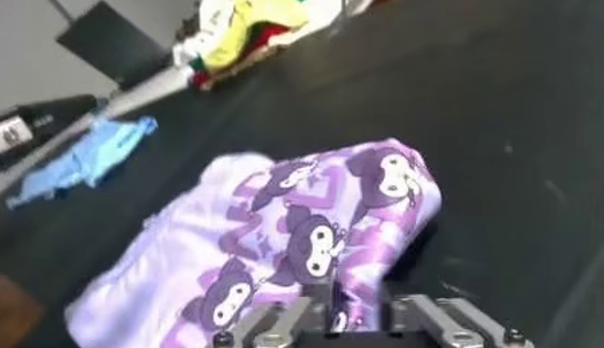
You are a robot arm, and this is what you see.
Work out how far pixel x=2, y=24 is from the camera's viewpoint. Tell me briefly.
The distance from the camera to pixel x=2, y=24 is 336.5 centimetres.
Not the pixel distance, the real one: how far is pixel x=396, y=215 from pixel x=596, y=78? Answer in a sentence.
The actual distance between pixel x=396, y=215 and pixel x=596, y=78 is close to 15.5 centimetres.
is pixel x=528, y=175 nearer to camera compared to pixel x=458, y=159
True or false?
True
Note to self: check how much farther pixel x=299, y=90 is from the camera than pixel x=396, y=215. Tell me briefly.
Relative to pixel x=396, y=215, pixel x=299, y=90 is further back by 32.6 centimetres.
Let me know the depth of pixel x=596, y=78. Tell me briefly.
The scene depth at pixel x=596, y=78 is 25.3 centimetres.
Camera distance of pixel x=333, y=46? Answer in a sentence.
From where the picture was taken, pixel x=333, y=46 is about 59.4 centimetres away.
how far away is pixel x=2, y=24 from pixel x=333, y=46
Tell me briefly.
Pixel x=333, y=46 and pixel x=2, y=24 are 366.2 centimetres apart.
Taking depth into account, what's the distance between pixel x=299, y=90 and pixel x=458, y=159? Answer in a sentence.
The real-world distance between pixel x=299, y=90 and pixel x=458, y=159 is approximately 30.2 centimetres.
